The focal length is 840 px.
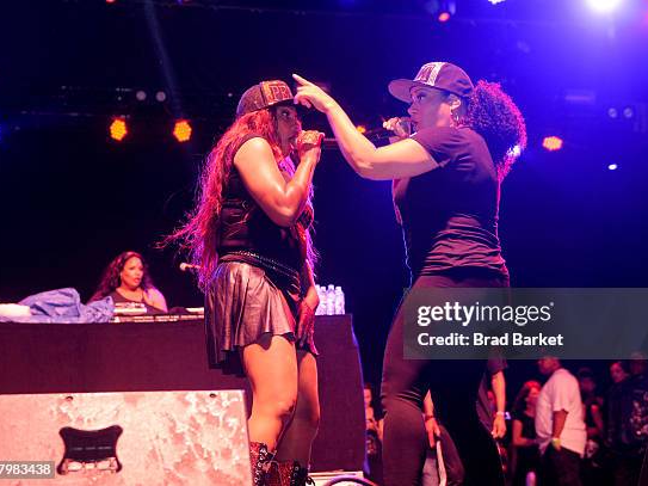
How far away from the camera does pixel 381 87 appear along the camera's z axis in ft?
30.2

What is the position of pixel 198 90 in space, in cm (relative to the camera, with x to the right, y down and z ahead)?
(-134, -163, 898)

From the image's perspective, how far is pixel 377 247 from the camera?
36.8 feet

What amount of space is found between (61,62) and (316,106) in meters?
6.39

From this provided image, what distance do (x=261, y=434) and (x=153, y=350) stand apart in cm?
236

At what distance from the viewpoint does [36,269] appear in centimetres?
1010

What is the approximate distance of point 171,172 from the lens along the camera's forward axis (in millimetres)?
10345

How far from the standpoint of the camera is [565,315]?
1168 centimetres

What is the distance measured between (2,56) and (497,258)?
7084mm

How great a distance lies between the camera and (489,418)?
4.08 metres

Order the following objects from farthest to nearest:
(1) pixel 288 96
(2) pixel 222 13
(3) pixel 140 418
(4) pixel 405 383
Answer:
(2) pixel 222 13 > (1) pixel 288 96 > (4) pixel 405 383 > (3) pixel 140 418

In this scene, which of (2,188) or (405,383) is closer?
(405,383)

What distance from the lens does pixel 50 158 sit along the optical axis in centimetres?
987

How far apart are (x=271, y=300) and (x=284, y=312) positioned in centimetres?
6

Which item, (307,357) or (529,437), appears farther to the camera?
(529,437)

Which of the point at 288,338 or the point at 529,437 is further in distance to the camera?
the point at 529,437

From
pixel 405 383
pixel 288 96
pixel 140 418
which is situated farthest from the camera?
pixel 288 96

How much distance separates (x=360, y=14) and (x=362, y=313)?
3974 millimetres

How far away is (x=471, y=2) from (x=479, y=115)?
6028mm

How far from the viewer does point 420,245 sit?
124 inches

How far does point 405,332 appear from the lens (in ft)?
9.66

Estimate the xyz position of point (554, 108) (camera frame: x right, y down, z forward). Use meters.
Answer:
(2.66, -1.56, 9.65)

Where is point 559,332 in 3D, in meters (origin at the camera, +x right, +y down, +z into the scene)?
(3.32, 1.27, 11.80)
